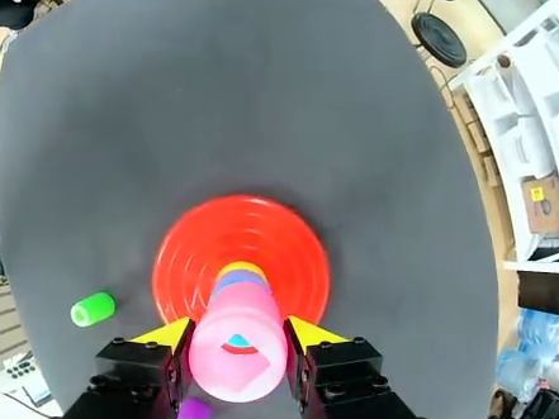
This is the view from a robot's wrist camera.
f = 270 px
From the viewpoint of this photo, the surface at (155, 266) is 22.8 centimeters away.
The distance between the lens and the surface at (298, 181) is 27.7 centimeters.
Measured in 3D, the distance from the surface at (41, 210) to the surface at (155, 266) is 18.2 centimeters.
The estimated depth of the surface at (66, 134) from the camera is 24.7 centimeters.
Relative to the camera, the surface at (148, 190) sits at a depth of 25.5 centimeters.
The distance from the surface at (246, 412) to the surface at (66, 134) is 40.2 centimeters.
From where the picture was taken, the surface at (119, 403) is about 4.8 centimeters away.
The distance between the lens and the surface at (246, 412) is 23.9 centimeters.
